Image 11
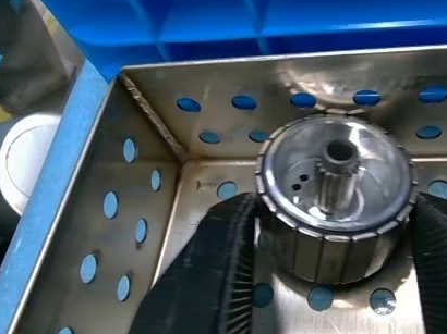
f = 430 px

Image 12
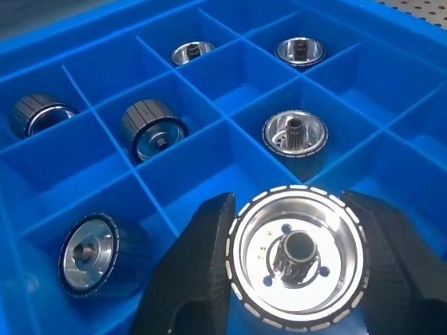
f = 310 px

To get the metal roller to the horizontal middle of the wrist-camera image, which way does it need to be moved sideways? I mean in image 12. right
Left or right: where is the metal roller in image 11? right
